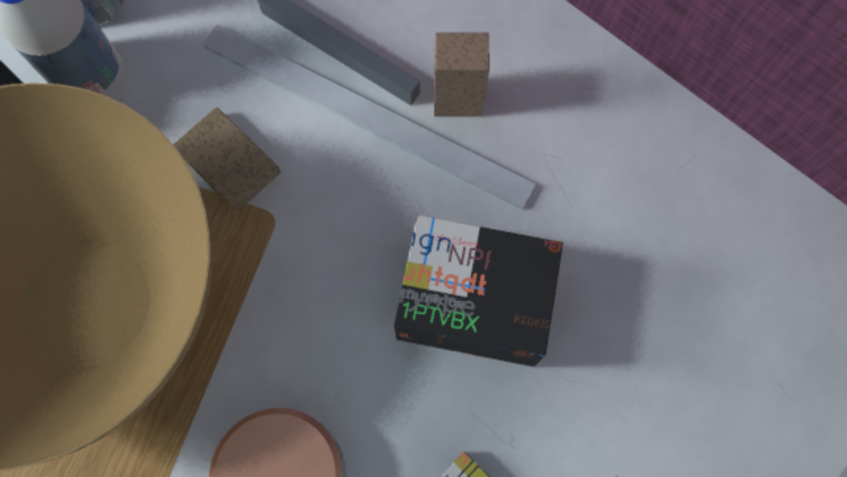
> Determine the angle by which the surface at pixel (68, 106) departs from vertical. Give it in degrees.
17
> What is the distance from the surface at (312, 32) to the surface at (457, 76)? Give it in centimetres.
13.1
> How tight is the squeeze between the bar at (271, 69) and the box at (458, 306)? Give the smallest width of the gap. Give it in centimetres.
3.7
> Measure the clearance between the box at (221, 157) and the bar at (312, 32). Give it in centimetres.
8.7
